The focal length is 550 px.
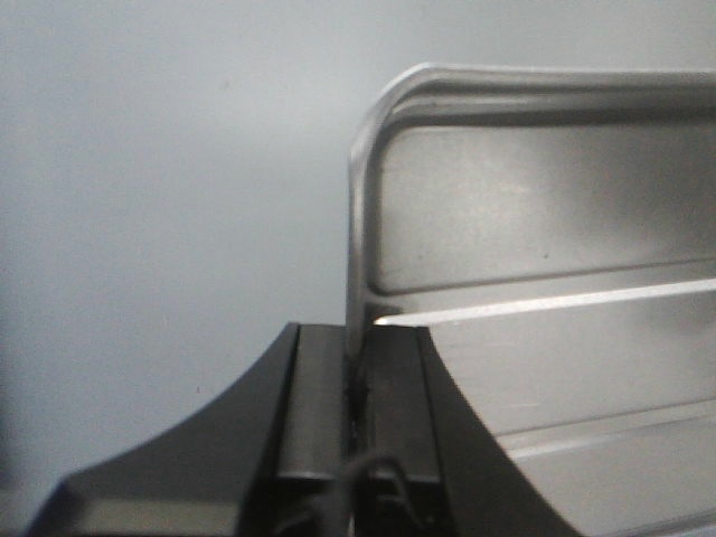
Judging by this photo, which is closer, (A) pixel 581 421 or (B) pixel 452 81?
(B) pixel 452 81

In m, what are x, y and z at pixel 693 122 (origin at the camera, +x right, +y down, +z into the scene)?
(0.103, -0.036, 0.165)

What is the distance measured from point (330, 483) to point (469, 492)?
2.1 cm

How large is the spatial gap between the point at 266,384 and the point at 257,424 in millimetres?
15

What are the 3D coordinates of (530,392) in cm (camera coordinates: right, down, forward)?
(6.0, 4.8, 18.0)

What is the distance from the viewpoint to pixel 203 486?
0.063 m

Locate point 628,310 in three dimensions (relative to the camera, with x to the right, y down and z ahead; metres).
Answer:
(0.091, 0.021, 0.179)

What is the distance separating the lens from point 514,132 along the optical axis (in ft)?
0.491

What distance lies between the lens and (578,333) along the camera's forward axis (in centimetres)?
17.7

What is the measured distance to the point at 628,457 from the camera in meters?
0.196

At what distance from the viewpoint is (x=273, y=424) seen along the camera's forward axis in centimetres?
8.2

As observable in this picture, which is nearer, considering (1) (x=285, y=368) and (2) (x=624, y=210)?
(1) (x=285, y=368)

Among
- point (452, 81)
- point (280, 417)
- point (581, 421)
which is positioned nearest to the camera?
point (280, 417)

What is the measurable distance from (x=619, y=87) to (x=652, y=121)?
0.020 m

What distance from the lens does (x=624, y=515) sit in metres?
0.201

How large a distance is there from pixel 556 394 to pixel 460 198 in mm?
80

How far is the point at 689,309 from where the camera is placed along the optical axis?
0.185 metres

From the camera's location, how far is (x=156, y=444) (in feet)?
0.241

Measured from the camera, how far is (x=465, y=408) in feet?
0.298

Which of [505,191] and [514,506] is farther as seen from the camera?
[505,191]

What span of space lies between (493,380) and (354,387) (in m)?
0.087

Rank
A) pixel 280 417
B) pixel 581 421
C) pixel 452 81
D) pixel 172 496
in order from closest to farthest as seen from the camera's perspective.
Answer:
pixel 172 496
pixel 280 417
pixel 452 81
pixel 581 421

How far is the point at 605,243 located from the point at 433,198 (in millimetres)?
61
